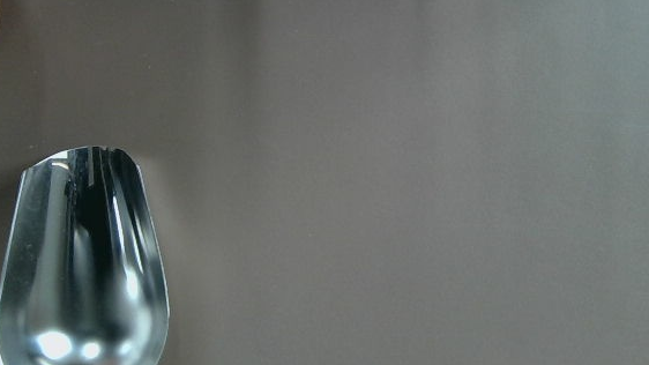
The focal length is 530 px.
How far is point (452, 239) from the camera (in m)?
0.342
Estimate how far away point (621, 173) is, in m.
0.346
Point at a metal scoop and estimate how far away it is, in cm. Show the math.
Position in the image: (83, 278)
Edges: (1, 270), (163, 270)
Apparent size = 163 - 1 = 162 px
True size ~ 9.0 cm
Distance from the camera = focal length * true size / apparent size = 530 * 9.0 / 162 = 29.4 cm
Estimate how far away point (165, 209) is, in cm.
33.8
